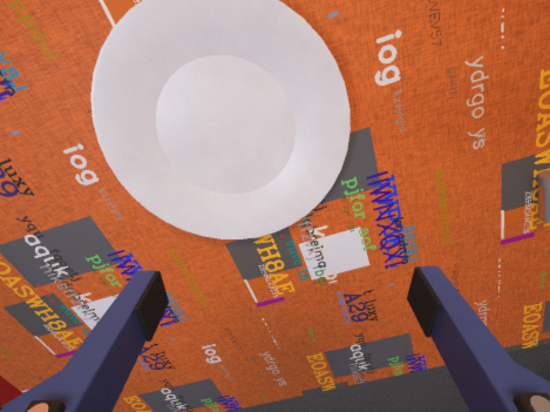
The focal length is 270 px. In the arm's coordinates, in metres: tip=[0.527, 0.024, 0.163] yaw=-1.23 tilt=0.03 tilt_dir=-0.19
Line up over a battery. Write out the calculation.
Battery: pixel (549, 196)
Spot straight below the gripper: (282, 136)
Error right in the picture ~ 0.311 m
Error up in the picture ~ -0.072 m
Picture right, in the arm's axes = (cos(yaw), sin(yaw)) = (cos(-1.23), sin(-1.23)) = (0.334, -0.942)
Picture up, in the arm's axes = (-sin(yaw), cos(yaw)) = (0.942, 0.334)
Move = error right * picture right + error up * picture up = 0.311 * (0.334, -0.942) + (-0.072) * (0.942, 0.334) = (0.036, -0.317) m
Goal = tip + move = (0.527, 0.024) + (0.036, -0.317) = (0.563, -0.293) m
Distance to move = sqrt(0.036**2 + (-0.317)**2) = 0.319 m
Lined up before the move (within 0.02 m)? 0.319 >= 0.02, so no
